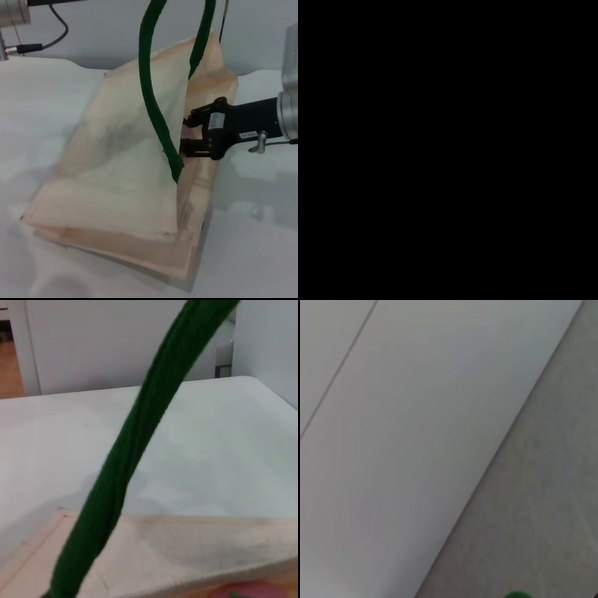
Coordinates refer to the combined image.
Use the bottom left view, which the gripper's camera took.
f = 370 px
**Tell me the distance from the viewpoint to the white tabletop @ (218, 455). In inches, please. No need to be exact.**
It's 22 inches away.

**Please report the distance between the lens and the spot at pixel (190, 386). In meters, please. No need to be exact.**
Close to 0.82 meters.

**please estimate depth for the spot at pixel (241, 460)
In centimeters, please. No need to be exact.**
That's 55 centimeters.

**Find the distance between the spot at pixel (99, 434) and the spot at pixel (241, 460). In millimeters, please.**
About 243 millimeters.

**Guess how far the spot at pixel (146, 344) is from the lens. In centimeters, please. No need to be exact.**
That's 86 centimeters.

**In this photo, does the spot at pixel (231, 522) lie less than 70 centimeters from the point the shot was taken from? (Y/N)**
Y

